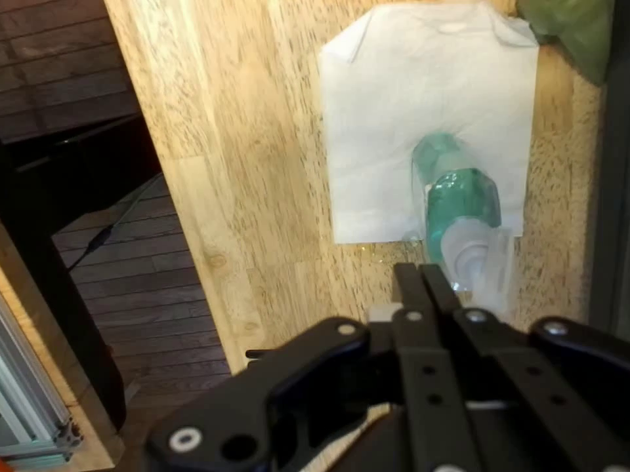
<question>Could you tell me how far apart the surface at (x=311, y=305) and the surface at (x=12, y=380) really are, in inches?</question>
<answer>It comes to 12.8 inches.</answer>
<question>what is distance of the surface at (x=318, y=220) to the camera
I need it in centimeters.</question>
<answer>Estimated at 37.8 centimeters.</answer>
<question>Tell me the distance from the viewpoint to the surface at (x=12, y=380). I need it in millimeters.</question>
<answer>The depth is 496 millimeters.</answer>
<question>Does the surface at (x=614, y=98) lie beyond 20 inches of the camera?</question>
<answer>no</answer>
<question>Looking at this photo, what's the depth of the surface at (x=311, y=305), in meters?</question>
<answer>The camera is 0.411 meters from the surface at (x=311, y=305).</answer>
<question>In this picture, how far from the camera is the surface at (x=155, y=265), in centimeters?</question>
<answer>Approximately 148.9 centimeters.</answer>
